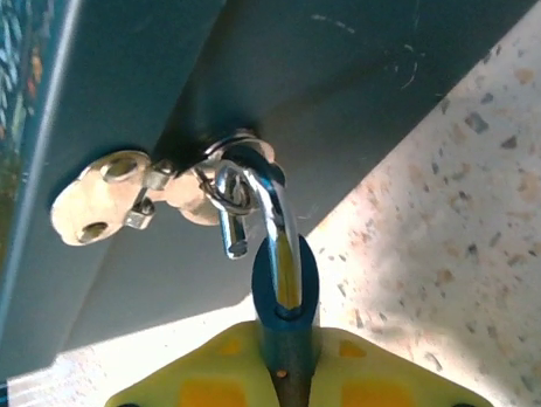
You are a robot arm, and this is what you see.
more remote of the blue padlock @ [285, 292] and the point at [172, 345]:
the point at [172, 345]
distance between the point at [362, 323] and the silver shackle @ [277, 227]:
0.057 m
shallower of the point at [362, 323] and the silver shackle @ [277, 227]:
the silver shackle @ [277, 227]
